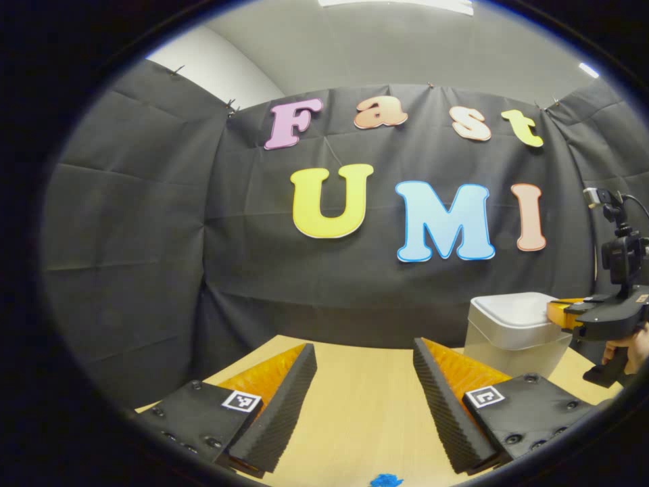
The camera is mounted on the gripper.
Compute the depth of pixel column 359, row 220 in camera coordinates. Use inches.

about 32.7in

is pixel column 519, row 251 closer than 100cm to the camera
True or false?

true

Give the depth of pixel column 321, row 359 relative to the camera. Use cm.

about 73.3cm

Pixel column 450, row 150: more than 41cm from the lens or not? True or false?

true

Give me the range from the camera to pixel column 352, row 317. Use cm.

about 83.2cm

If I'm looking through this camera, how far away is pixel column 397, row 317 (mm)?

about 772mm

